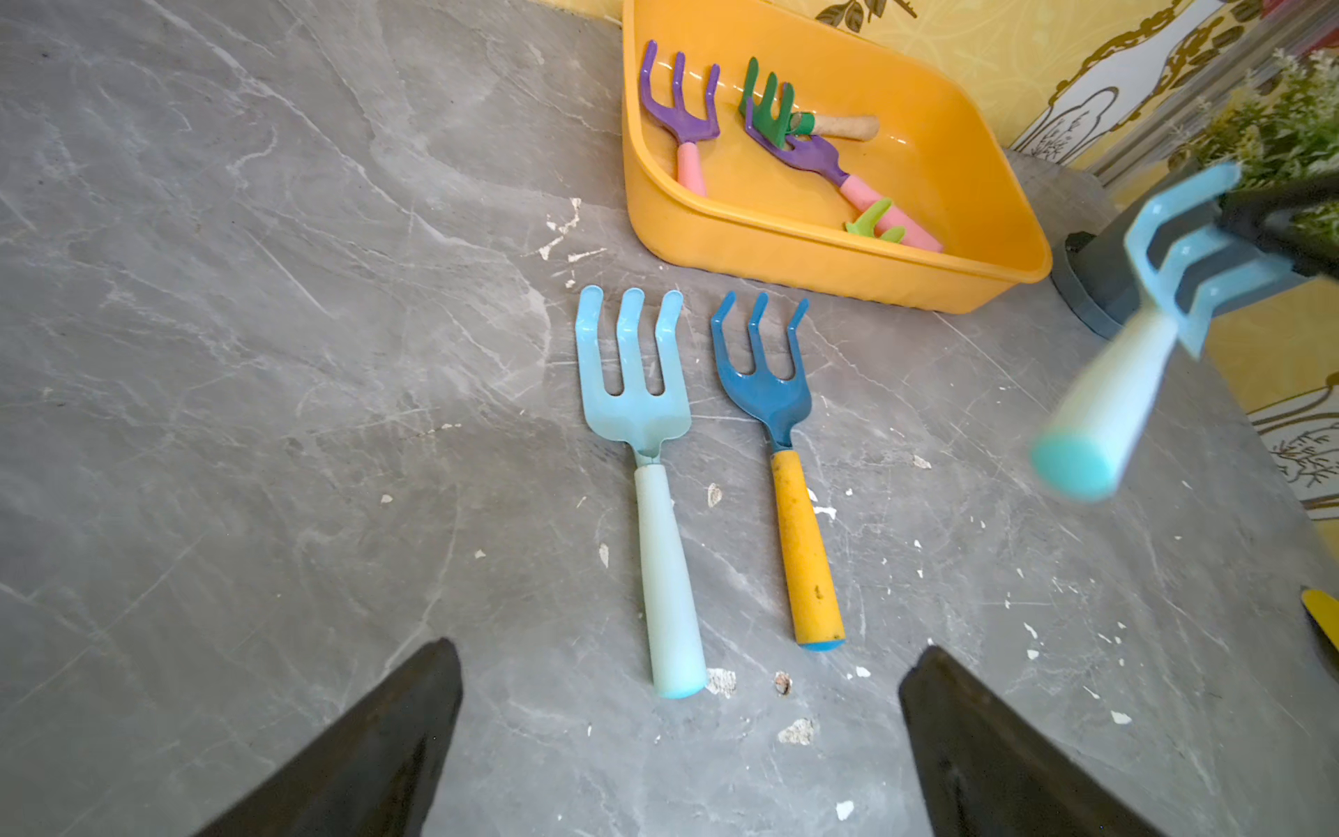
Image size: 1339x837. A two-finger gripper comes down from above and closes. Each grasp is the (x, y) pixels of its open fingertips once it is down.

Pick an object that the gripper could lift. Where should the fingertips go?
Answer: [[750, 544], [840, 570]]

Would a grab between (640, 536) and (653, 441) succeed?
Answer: No

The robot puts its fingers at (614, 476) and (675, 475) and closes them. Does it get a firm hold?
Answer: Yes

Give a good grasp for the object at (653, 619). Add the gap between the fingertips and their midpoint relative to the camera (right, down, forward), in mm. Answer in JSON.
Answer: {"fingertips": [[612, 478], [676, 474]], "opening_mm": 38, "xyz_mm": [-15, 37, 262]}

